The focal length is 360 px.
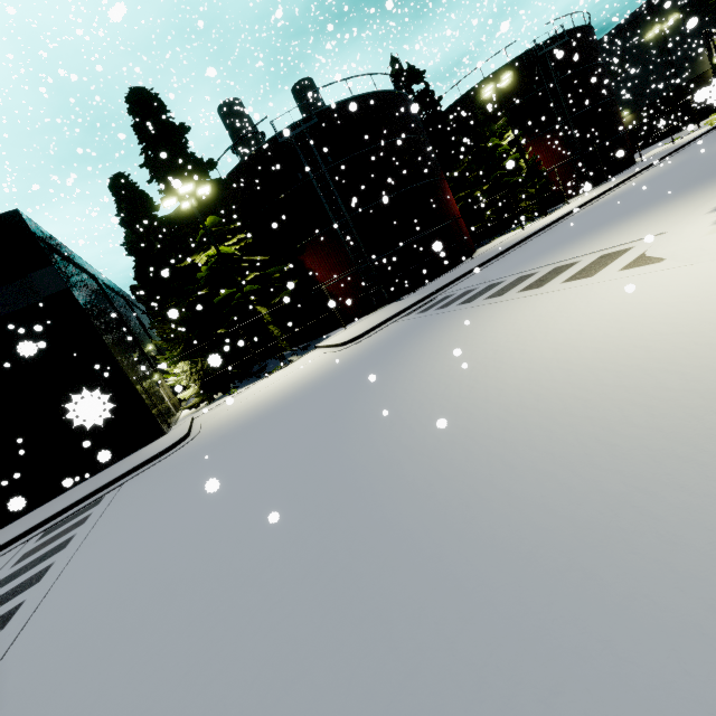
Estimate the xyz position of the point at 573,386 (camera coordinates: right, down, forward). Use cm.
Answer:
(269, 36, 447)

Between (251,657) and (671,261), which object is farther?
(671,261)

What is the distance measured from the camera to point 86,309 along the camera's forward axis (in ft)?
51.9

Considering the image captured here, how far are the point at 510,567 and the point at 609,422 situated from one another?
6.19ft

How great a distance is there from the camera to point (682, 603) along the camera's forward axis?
1.99 metres

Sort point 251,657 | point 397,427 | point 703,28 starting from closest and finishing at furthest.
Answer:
point 251,657 → point 397,427 → point 703,28

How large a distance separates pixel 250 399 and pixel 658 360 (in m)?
14.4

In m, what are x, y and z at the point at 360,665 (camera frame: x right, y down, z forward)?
(0.02, 2.17, 2.54)

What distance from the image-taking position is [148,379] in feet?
68.4

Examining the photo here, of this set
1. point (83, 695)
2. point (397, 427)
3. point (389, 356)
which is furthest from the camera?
point (389, 356)

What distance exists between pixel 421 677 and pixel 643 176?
29035mm

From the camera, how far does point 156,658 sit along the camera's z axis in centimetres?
360

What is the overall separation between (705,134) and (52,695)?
42.0m

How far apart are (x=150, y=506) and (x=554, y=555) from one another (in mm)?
8835

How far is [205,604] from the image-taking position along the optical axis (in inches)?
159

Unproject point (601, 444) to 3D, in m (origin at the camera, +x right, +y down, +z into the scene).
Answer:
(2.29, 0.82, 3.37)

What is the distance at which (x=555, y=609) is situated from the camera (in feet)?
7.45

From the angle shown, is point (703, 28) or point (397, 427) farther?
point (703, 28)

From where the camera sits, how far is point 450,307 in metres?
13.3

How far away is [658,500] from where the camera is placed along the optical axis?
102 inches

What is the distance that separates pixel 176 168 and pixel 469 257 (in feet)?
64.5

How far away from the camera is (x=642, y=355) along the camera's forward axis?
4.38 meters

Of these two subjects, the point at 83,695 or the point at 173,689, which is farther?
the point at 83,695
